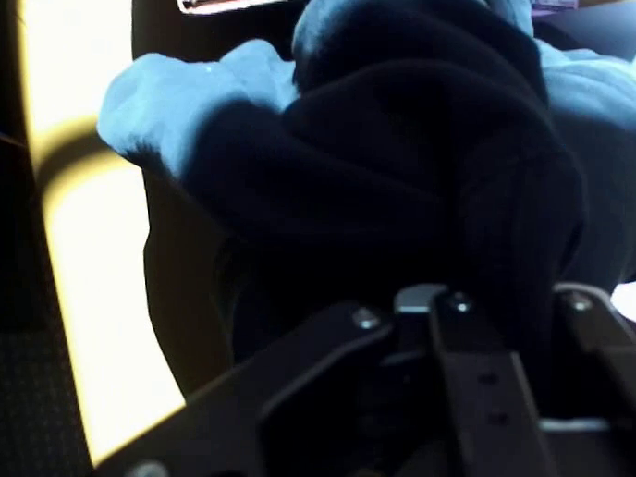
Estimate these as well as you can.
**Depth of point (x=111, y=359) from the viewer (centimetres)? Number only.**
70.2

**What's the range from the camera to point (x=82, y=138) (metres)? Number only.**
0.631

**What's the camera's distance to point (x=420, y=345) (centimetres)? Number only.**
12.0

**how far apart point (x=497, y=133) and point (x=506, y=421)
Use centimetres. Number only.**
7.1

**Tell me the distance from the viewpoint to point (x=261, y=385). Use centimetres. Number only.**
10.6

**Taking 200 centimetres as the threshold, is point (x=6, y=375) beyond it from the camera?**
no

